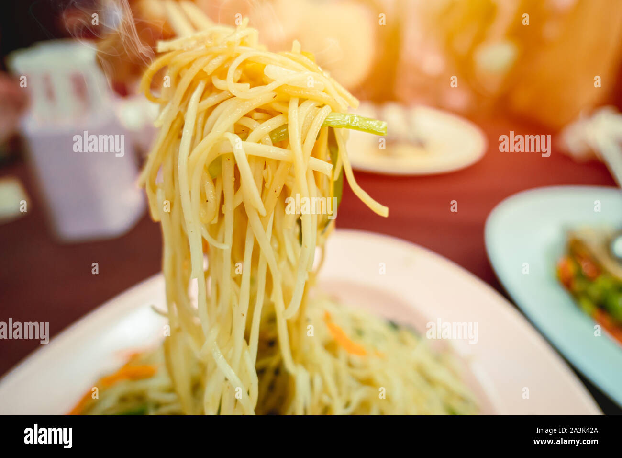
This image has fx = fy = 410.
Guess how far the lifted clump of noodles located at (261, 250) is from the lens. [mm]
157

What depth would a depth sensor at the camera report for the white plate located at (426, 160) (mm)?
387

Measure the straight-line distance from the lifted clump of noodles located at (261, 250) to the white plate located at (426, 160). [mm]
273

